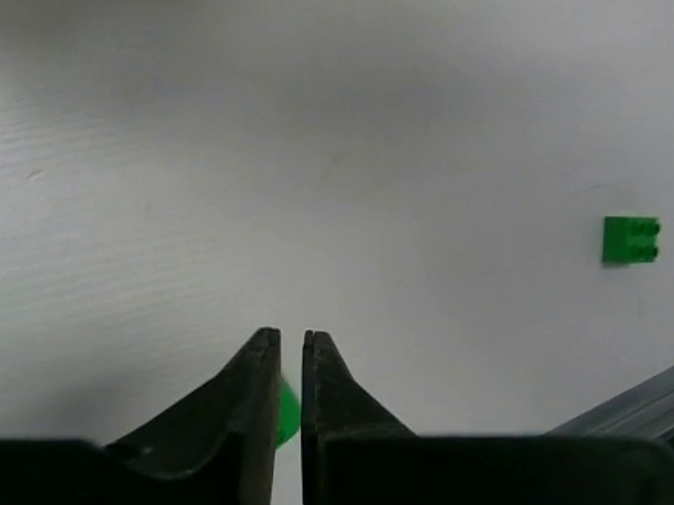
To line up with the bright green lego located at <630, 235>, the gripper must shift right.
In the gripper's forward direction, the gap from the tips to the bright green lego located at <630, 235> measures 196mm.
